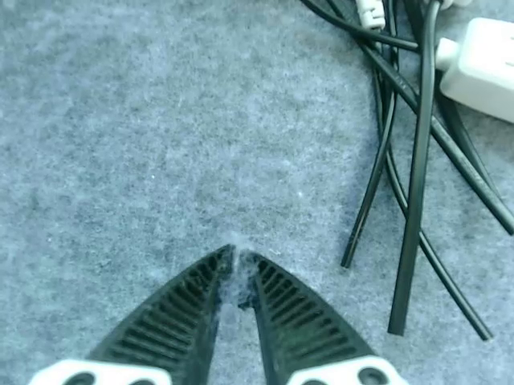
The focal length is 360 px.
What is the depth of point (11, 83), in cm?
15.8
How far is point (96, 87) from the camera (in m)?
0.16
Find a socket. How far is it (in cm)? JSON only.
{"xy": [482, 67], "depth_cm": 13.5}
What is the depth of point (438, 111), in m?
0.15
